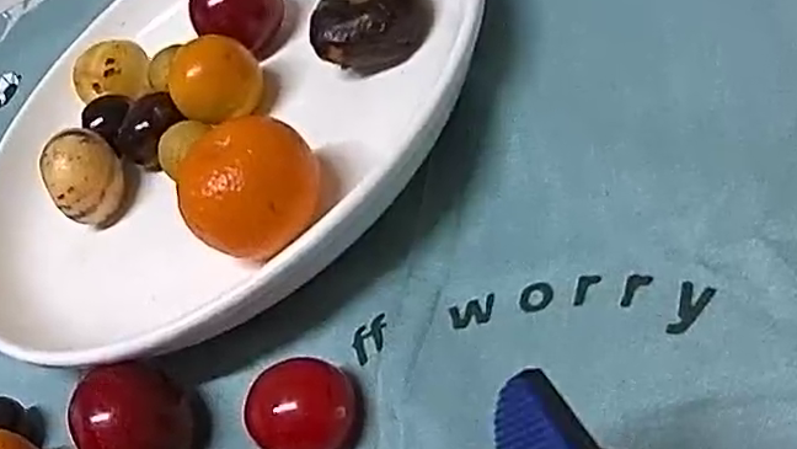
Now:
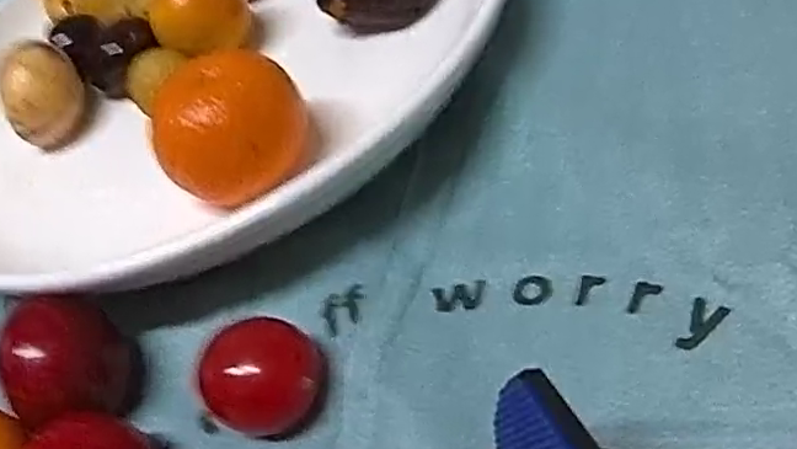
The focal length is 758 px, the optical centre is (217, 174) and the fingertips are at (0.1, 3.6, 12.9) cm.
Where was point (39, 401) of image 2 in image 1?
out of view
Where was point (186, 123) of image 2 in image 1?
[207, 194]
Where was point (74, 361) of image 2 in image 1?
[140, 418]
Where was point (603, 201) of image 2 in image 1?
[591, 201]
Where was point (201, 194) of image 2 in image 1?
[233, 253]
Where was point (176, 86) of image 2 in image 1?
[195, 160]
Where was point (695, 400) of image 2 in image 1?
[688, 381]
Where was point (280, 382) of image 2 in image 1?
[317, 415]
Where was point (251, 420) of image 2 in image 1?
out of view
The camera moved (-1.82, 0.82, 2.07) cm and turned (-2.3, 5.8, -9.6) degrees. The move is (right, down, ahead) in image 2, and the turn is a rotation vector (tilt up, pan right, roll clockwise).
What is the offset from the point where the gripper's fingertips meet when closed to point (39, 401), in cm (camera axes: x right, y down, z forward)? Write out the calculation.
Match in image 1: out of view, so can't triangulate
Depth by eye ≈ 18.8 cm
Right of the camera ≈ -4.7 cm
Down from the camera ≈ 5.9 cm
From the fingertips = (right, down, depth) − fingertips = (-4.7, 5.9, 18.8) − (0.1, 3.6, 12.9) = (-4.8, 2.3, 5.9) cm
Would closing now pinch that exact spot? no
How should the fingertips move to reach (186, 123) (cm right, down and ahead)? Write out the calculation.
Match in image 1: (207, 194)
Lens distortion: small
Without the rotation = (207, 194) rotated by (2.3, -5.8, 9.6) degrees = (130, 155)
Shift in x = 130 − 186 = -56 px
Pixels from centre = 130 − 217 = -87 px
Depth = (focal length × move right − pixels from centre × move ahead) / shift = (758 × (-1.82) − (-87) × 2.07) / (-56) = (-1379.56 − (-180.09)) / (-56) = -1199.47 / (-56) = 21.4 cm
Right of the camera = (x − centre x) × depth / focal length = (186 − 217) × 21.4 / 758 = -0.9 cm
Down from the camera = (y − centre y) × depth / focal length = (123 − 174) × 21.4 / 758 = -1.4 cm
From the fingertips = (right, down, depth) − fingertips = (-0.9, -1.4, 21.4) − (0.1, 3.6, 12.9) = (-1.0, -5.0, 8.5) cm
Would closing now pinch that exact spot? no
